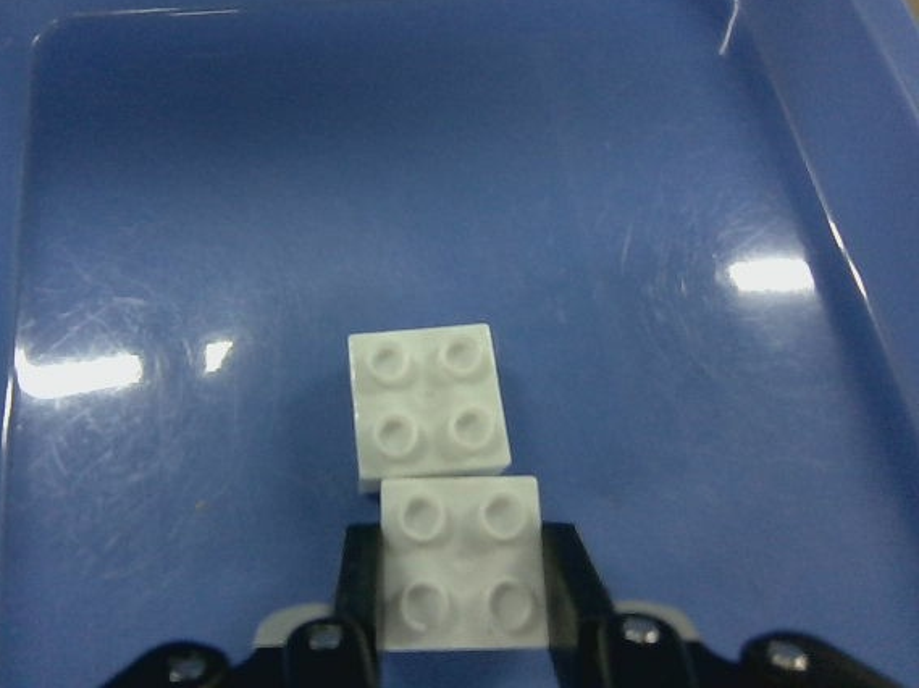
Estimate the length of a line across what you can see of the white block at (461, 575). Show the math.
Actual size ≈ 3.1 cm
Opposite edges: (460, 479), (463, 649)
Apparent size = √((463 - 460)² + (649 - 479)²) = 170 px
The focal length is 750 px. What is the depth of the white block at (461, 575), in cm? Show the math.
Depth = focal length × actual size / apparent size = 750 × 3.1 / 170 = 13.7 cm
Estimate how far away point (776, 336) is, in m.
0.195
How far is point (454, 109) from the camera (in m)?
0.218
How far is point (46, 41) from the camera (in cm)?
21.8
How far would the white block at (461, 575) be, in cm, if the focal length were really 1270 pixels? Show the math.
Depth = focal length × actual size / apparent size = 1270 × 3.1 / 170 = 23.2 cm
